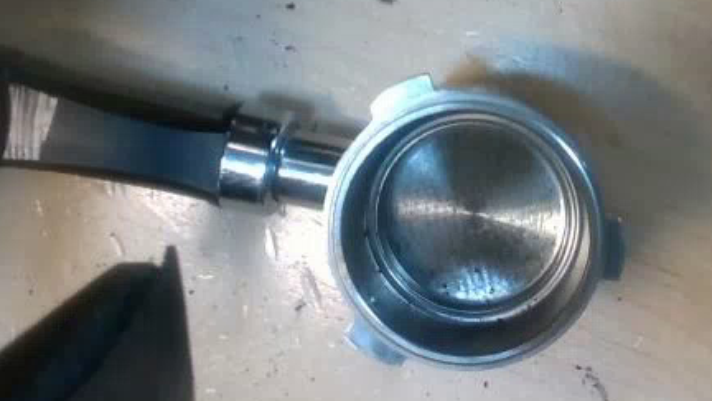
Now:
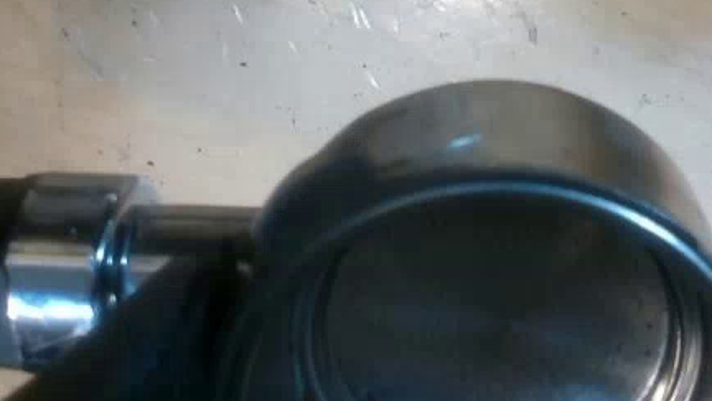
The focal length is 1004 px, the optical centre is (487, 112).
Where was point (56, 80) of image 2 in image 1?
out of view
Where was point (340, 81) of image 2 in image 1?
[82, 249]
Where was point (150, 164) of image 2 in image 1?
out of view
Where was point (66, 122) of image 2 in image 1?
out of view
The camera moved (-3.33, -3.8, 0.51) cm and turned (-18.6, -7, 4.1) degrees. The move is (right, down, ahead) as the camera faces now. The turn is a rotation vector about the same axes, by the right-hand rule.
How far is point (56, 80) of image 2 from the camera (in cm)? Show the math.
Same point in image 1: out of view, so can't triangulate
Depth ≈ 29.2 cm
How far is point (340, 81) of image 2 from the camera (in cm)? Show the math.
Same point in image 1: (82, 249)
Lens distortion: small
Corrected for the turn = (82, 249) rotated by (18.6, 7, -4.1) degrees = (217, -56)
Parallax in y = -56 - 81 = -137 px
Pixels from centre = -56 - 112 = -168 px
Depth = (focal length × move down - pixels from centre × move ahead) / parallax = (1004 × (-3.8) - (-168) × 0.51) / (-137) = (-3815.2 - (-85.68)) / (-137) = -3729.52 / (-137) = 27.2 cm
